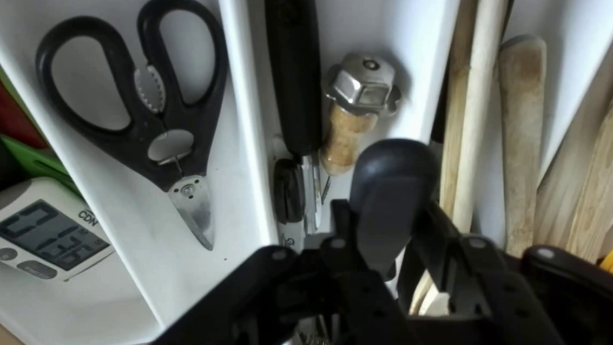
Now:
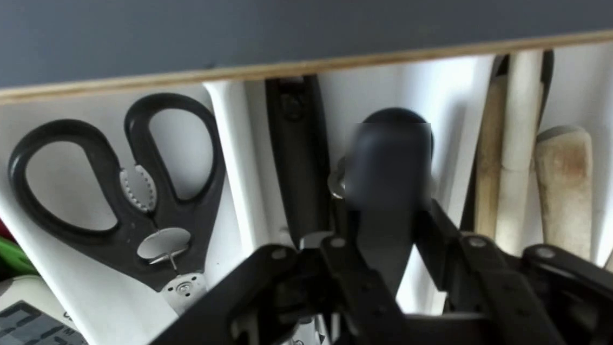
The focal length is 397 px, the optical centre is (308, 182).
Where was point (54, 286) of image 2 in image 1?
[77, 180]
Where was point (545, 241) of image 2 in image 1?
[503, 142]
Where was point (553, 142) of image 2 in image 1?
[515, 49]
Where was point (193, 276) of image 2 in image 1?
[196, 179]
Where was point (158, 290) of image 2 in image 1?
[165, 190]
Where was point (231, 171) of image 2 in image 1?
[237, 69]
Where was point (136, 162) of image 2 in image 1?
[148, 62]
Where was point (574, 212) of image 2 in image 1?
[528, 114]
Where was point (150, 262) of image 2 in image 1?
[158, 163]
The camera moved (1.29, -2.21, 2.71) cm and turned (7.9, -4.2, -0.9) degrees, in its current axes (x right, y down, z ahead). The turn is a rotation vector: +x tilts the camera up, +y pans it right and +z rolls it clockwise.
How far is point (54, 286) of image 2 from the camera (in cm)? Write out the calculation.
In image 1: (77, 180)
Lens distortion: small
Corrected for the turn = (77, 180) rotated by (-7.9, 4.2, 0.9) degrees = (112, 231)
Parallax in x = 112 - 54 = 58 px
Pixels from centre = 112 - 308 = -196 px
Depth = (focal length * move right - pixels from centre * move ahead) / parallax = (397 * 1.29 - (-196) * 2.71) / 58 = (512.13 - (-531.16)) / 58 = 1043.29 / 58 = 18.0 cm
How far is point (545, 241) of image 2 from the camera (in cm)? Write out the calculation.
In image 1: (503, 142)
Lens distortion: small
Corrected for the turn = (503, 142) rotated by (-7.9, 4.2, 0.9) degrees = (540, 200)
Parallax in y = 200 - 241 = -41 px
Pixels from centre = 200 - 182 = 18 px
Depth = (focal length * move down - pixels from centre * move ahead) / parallax = (397 * (-2.21) - 18 * 2.71) / (-41) = (-877.37 - 48.78) / (-41) = -926.15 / (-41) = 22.6 cm
